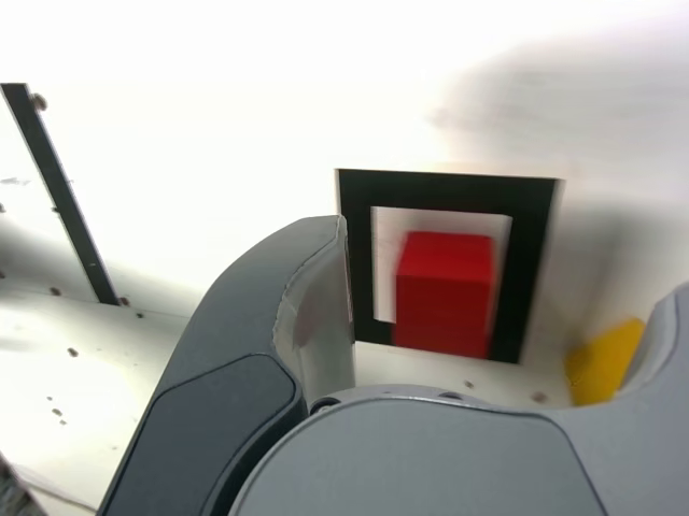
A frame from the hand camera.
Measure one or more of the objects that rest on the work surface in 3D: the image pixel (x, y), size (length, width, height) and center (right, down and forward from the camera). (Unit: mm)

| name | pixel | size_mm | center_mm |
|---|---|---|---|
| red block | [445, 282] | [39, 38, 40] | [46, 13, 190] |

